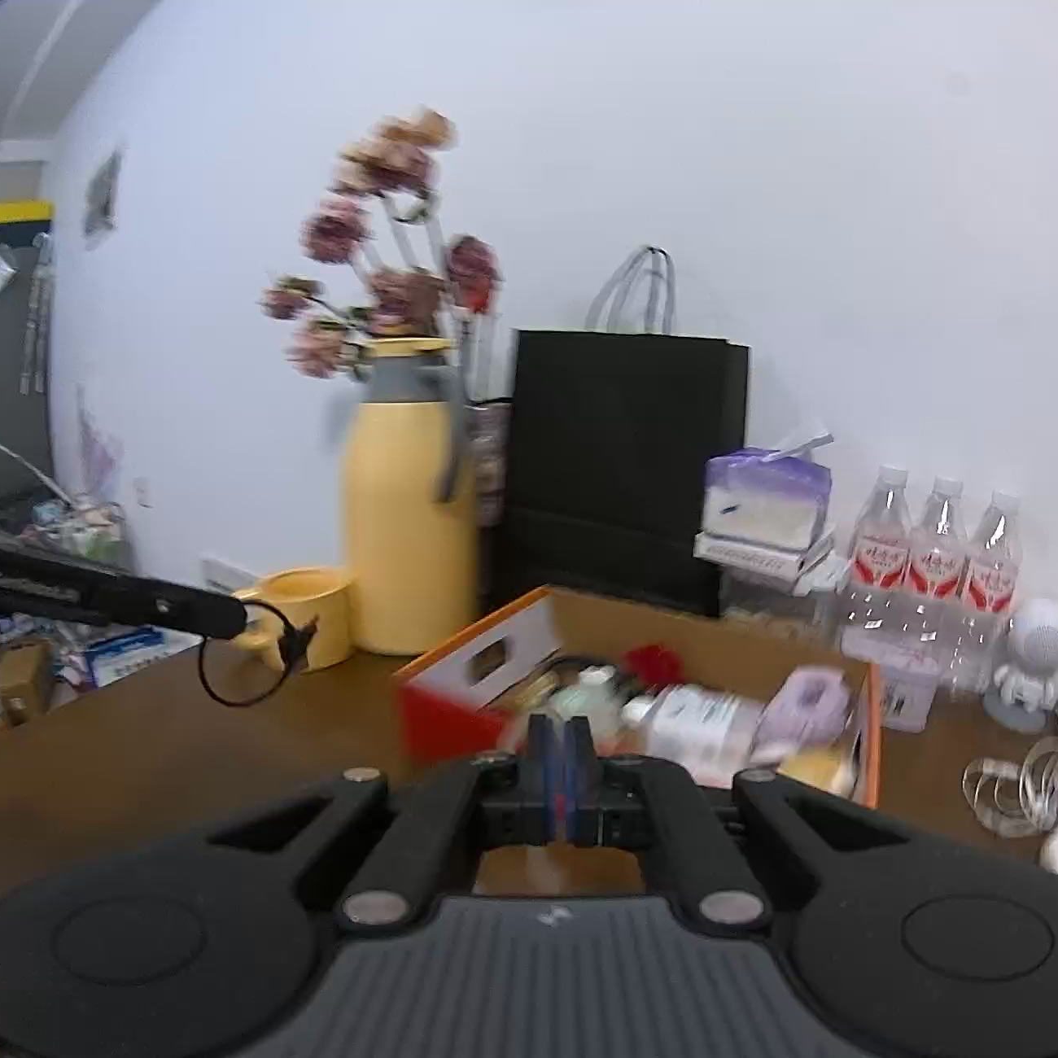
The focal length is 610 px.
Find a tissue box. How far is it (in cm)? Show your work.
Location: (764, 497)
Edges: (756, 543), (774, 453)
Size in pixels = sqrt((774 - 756)^2 + (543 - 453)^2) = 92 px
Real size ≈ 7.7 cm
Depth = focal length * real size / size in pixels = 610 * 7.7 / 92 = 51.1 cm
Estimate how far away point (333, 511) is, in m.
1.001
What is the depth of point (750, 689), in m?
0.526
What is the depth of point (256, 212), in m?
0.918
